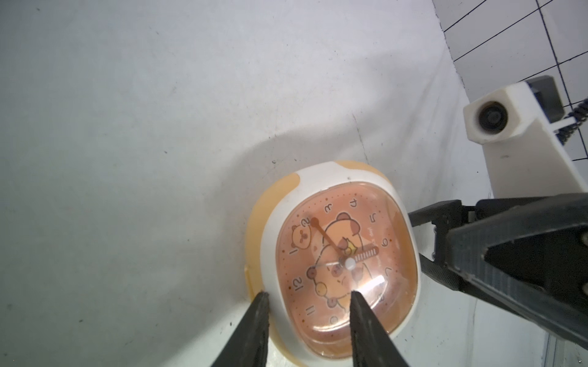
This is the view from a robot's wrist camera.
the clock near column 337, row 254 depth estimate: 10.4 cm
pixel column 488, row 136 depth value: 15.3 cm
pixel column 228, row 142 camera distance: 12.2 cm
